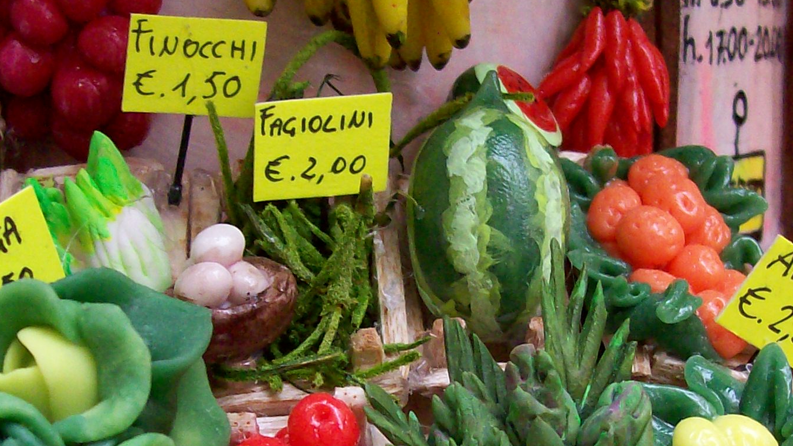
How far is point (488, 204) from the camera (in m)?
0.25
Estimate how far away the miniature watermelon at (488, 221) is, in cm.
26.6
